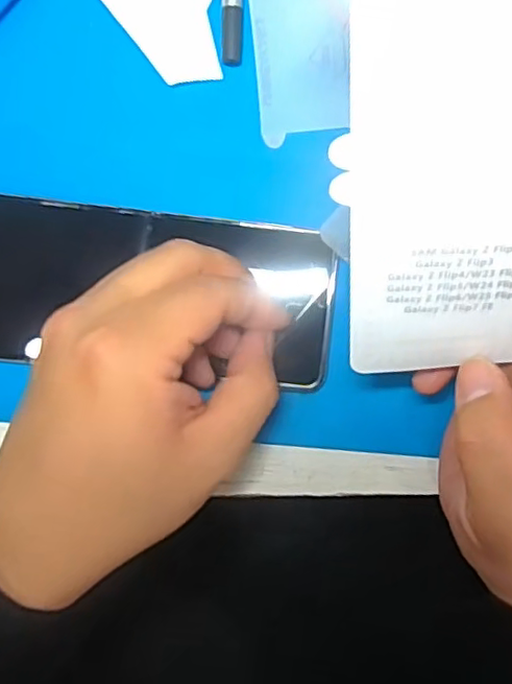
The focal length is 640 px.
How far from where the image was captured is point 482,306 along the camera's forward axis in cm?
20.2

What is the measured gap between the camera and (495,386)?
0.680 ft

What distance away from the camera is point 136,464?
21.8 cm

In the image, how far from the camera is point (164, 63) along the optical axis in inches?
11.01

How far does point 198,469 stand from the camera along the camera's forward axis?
232 mm

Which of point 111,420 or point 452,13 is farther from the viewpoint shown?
point 111,420

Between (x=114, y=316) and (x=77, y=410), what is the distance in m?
0.032

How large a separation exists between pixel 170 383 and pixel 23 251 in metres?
0.133

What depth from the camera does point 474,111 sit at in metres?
0.164

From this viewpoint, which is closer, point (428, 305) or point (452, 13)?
point (452, 13)

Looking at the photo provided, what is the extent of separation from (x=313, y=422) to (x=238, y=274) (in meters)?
0.079

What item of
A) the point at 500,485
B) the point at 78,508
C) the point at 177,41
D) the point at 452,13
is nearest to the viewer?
the point at 452,13

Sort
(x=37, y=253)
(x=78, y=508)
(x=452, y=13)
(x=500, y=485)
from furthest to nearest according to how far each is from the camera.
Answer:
(x=37, y=253), (x=78, y=508), (x=500, y=485), (x=452, y=13)

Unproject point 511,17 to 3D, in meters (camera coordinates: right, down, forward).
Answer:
(0.064, -0.082, 0.150)

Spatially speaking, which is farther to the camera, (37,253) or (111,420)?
(37,253)

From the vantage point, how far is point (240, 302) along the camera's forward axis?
23.8 centimetres

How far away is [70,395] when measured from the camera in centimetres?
21.3

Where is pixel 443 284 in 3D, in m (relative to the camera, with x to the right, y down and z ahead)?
(0.060, -0.019, 0.197)

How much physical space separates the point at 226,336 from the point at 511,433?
4.63 inches

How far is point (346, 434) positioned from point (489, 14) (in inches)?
7.29

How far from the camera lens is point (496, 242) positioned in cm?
18.6

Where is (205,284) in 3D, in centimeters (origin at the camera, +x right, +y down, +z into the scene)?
(-1.6, -2.0, 22.5)

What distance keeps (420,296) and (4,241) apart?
197 millimetres
